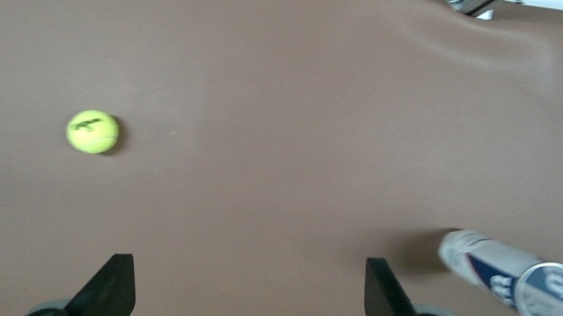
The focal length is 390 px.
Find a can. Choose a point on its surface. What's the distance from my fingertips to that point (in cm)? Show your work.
Where the fingertips would meet: pixel (250, 279), depth ≈ 16.4 cm
Can: pixel (543, 289), depth ≈ 46.6 cm
Forward = object depth - fingertip depth = 46.6 - 16.4 = 30.2 cm
Right of the fingertips ≈ 33.1 cm
Down from the fingertips ≈ 12.7 cm
Straight-line distance = √(forward² + right² + down²) = √(30.2² + 33.1² + 12.7²) = 46.6 cm
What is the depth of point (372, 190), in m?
0.67
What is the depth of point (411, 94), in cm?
67.8
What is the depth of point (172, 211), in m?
0.66
